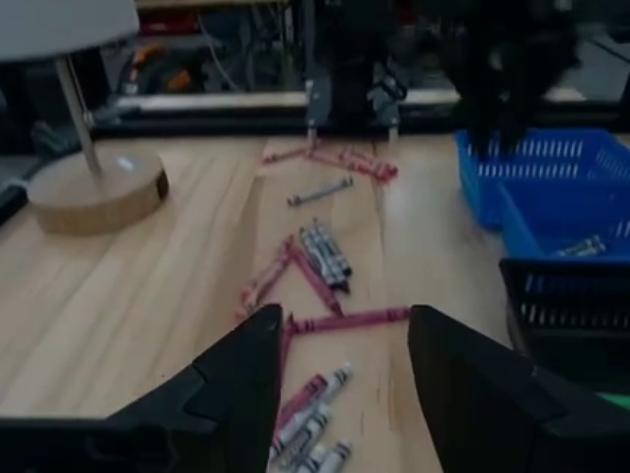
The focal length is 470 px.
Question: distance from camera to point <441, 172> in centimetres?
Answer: 54.1 cm

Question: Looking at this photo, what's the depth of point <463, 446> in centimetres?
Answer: 7.9 cm

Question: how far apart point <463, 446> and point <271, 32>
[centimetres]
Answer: 333.9 cm

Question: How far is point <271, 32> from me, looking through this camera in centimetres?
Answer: 310.8 cm

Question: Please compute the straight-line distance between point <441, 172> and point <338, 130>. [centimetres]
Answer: 16.6 cm

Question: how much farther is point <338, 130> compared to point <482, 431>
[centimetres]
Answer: 56.8 cm

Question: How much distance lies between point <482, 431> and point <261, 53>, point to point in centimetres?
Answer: 332.9 cm

